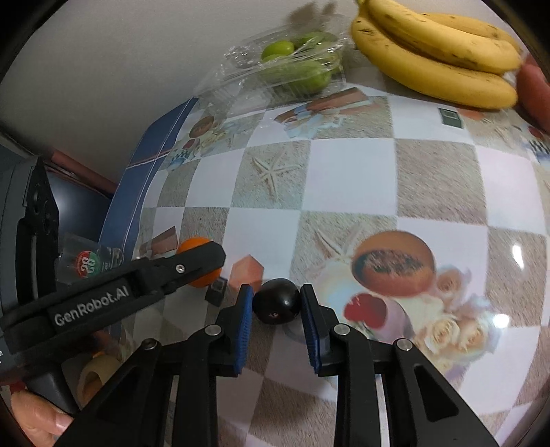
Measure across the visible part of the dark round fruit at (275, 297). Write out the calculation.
Real size ~ 2.7 cm
Endpoints: (272, 279), (280, 324)
Apparent size = sqrt((280 - 272)**2 + (324 - 279)**2) = 46 px
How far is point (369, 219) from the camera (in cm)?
12.1
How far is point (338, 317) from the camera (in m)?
0.115
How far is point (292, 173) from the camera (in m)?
0.158
